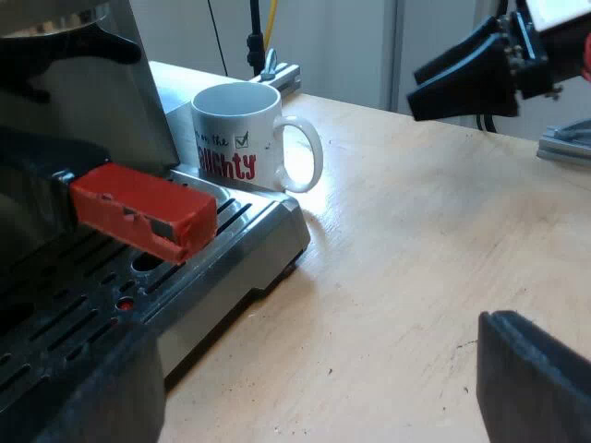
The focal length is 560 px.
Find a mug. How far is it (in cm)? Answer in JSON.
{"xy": [242, 138], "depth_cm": 47.9}
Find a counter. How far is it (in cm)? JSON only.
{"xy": [416, 277], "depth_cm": 44.0}
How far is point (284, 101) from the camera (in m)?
0.73
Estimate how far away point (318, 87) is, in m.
1.45
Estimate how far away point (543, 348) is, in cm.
9.7
